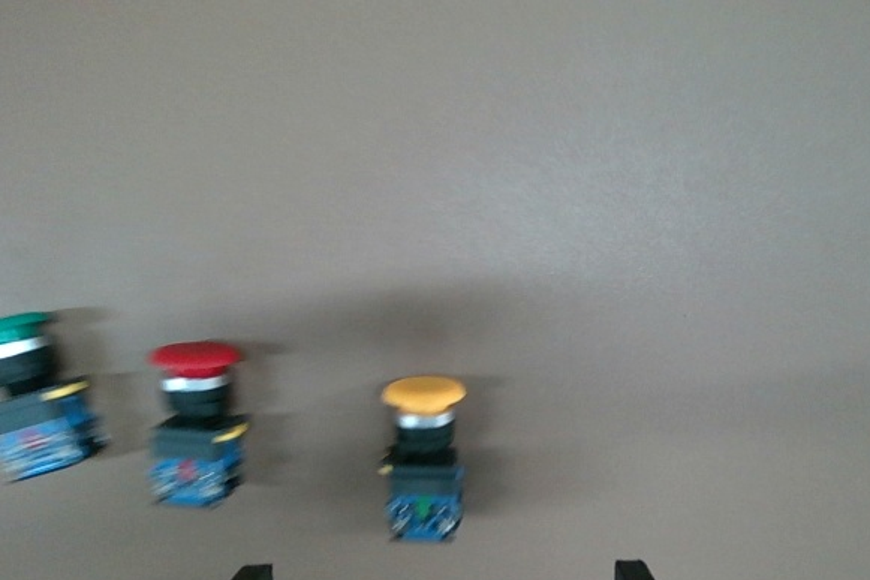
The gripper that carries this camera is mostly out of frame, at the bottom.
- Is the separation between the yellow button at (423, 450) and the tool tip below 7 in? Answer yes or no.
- Yes
